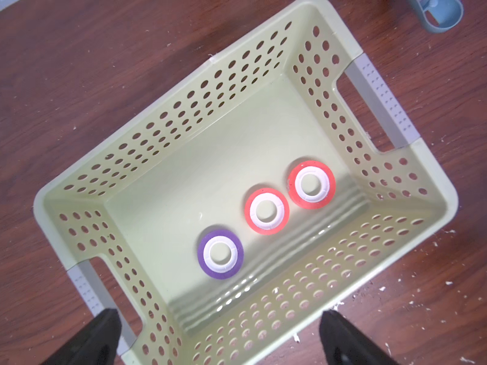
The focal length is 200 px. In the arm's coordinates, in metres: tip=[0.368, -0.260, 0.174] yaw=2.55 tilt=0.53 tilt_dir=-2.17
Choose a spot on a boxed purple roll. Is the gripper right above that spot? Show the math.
Boxed purple roll: at (220, 254)
Where the gripper would land: (221, 250)
Offset right in the image ≈ -0.001 m
Offset up in the image ≈ -0.004 m
Image right, in the arm's axes = (cos(yaw), sin(yaw)) = (cos(2.55), sin(2.55)) = (-0.830, 0.558)
Image up, in the arm's axes = (-sin(yaw), cos(yaw)) = (-0.558, -0.830)
Move = offset right × image right + offset up × image up = -0.001 × (-0.830, 0.558) + (-0.004) × (-0.558, -0.830) = (0.003, 0.003) m
New position = tip + move = (0.368, -0.260) + (0.003, 0.003) = (0.371, -0.257) m
Length of the move = √(0.003² + 0.003²) = 0.004 m
Lined up (within 0.02 m)? 0.004 < 0.02, so yes
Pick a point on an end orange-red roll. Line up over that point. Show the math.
End orange-red roll: at (311, 185)
Where the gripper would land: (221, 250)
Offset right in the image ≈ 0.111 m
Offset up in the image ≈ 0.073 m
Image right, in the arm's axes = (cos(yaw), sin(yaw)) = (cos(2.55), sin(2.55)) = (-0.830, 0.558)
Image up, in the arm's axes = (-sin(yaw), cos(yaw)) = (-0.558, -0.830)
Move = offset right × image right + offset up × image up = 0.111 × (-0.830, 0.558) + 0.073 × (-0.558, -0.830) = (-0.133, 0.001) m
New position = tip + move = (0.368, -0.260) + (-0.133, 0.001) = (0.235, -0.259) m
Length of the move = √((-0.133)² + 0.001²) = 0.133 m
Lined up to begin with (within 0.02 m)? 0.133 ≥ 0.02, so no
